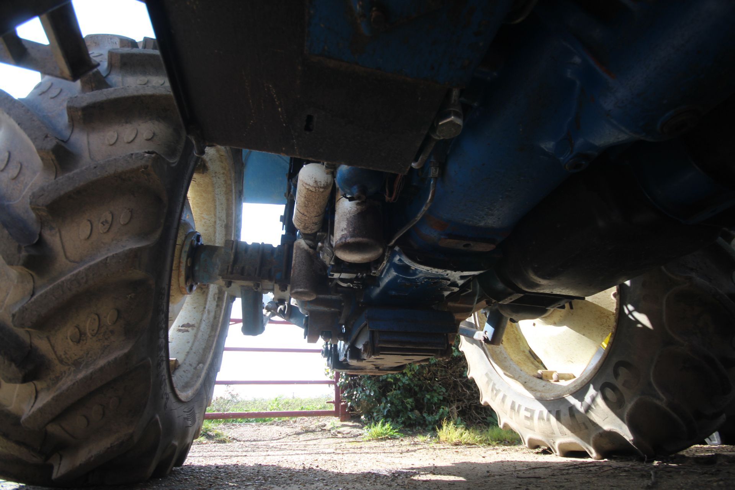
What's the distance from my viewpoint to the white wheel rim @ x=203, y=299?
~181.8 cm
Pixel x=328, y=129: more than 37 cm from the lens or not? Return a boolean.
True
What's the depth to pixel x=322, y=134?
~88.3 cm
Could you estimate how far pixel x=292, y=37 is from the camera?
~79.4 cm
